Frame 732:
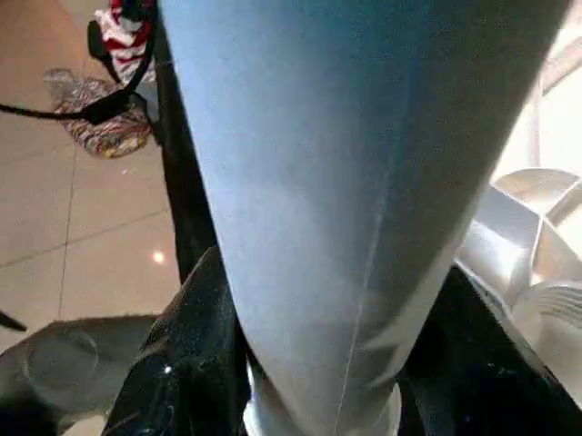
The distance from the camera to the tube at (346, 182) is 4.4 centimeters.
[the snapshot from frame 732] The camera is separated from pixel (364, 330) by 6.2 centimeters.
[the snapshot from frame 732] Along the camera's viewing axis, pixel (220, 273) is 7.9 centimeters out.
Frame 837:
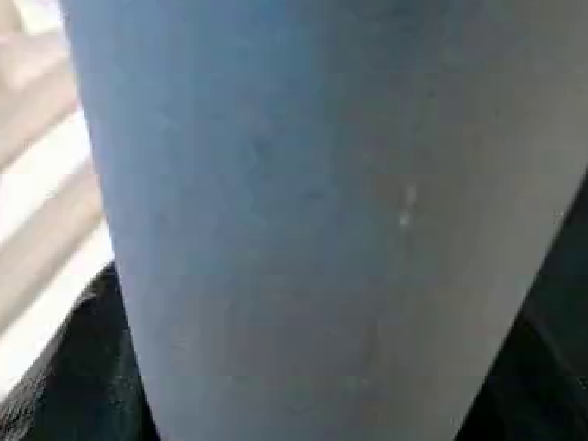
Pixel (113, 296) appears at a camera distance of 8.0 centimeters.
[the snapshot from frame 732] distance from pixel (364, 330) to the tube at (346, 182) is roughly 3.0 centimeters
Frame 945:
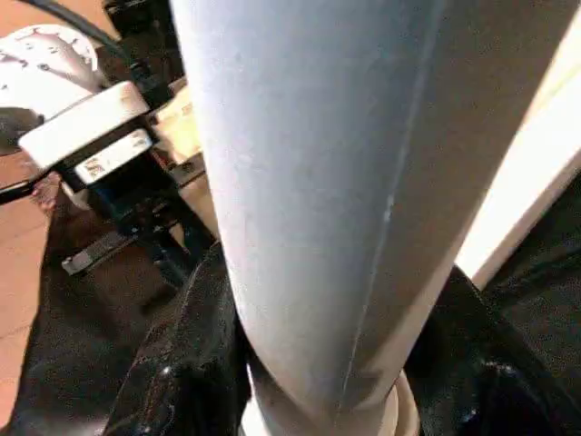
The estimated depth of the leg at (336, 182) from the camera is 4.4 centimeters.
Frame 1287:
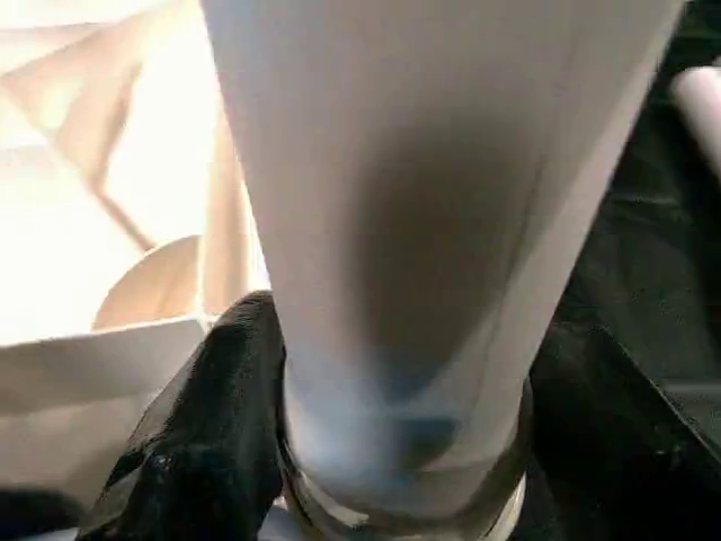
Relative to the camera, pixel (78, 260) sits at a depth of 21.8 centimeters.
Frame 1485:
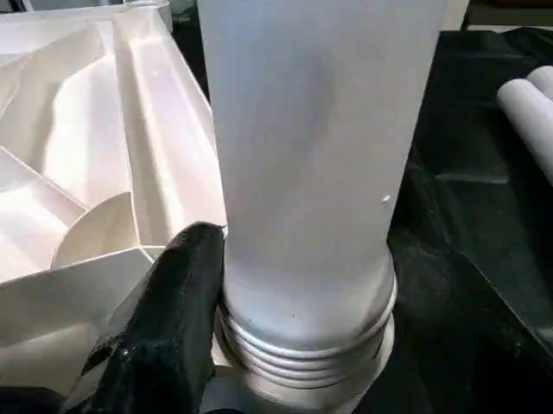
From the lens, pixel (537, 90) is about 34.0 centimeters away.
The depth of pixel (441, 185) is 26.1 centimeters.
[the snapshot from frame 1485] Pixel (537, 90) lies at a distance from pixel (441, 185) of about 18.0 centimeters.
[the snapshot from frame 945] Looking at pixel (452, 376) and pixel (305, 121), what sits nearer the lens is pixel (305, 121).
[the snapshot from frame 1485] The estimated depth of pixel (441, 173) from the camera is 27.3 centimeters.
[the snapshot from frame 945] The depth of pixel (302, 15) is 3.5 centimeters.
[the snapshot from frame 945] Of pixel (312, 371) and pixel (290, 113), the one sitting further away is pixel (312, 371).
